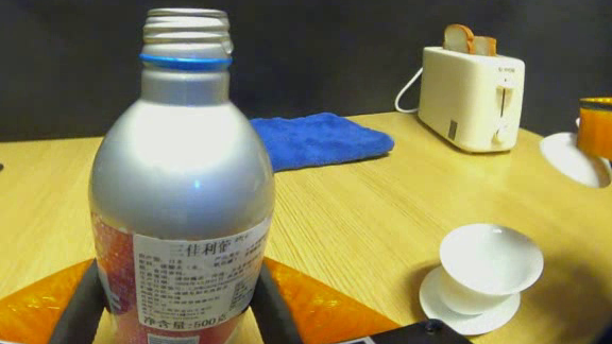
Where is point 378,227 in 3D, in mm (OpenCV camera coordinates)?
(73, 61, 323)

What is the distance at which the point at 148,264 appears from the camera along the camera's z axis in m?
0.088

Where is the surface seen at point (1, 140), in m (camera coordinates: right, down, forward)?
(-0.520, -0.046, 0.414)

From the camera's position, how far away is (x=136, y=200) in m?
0.080

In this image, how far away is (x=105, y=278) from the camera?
9.9cm

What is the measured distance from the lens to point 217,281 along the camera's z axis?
0.099m

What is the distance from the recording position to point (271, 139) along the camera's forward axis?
477 millimetres

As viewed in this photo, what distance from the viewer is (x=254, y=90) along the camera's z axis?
1.784ft

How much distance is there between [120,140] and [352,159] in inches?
15.71

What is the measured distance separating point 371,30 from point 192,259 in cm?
59.4

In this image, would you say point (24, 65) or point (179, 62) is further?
point (24, 65)

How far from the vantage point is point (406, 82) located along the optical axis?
0.656 metres

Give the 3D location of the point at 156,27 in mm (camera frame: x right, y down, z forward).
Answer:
(-38, -45, 78)

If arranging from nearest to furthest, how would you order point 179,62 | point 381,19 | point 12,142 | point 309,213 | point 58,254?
1. point 179,62
2. point 58,254
3. point 309,213
4. point 12,142
5. point 381,19

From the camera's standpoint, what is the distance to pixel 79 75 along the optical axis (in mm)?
417

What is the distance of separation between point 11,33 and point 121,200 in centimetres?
51.6

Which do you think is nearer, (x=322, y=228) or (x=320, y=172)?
(x=322, y=228)

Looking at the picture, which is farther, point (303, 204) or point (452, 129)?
point (452, 129)

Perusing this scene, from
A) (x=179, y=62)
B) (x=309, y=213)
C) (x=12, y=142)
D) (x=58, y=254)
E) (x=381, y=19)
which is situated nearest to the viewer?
(x=179, y=62)

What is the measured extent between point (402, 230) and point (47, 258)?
322 mm

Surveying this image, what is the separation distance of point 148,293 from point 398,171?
1.282 feet

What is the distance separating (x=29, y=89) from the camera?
1.284ft

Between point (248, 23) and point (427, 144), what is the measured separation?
359mm
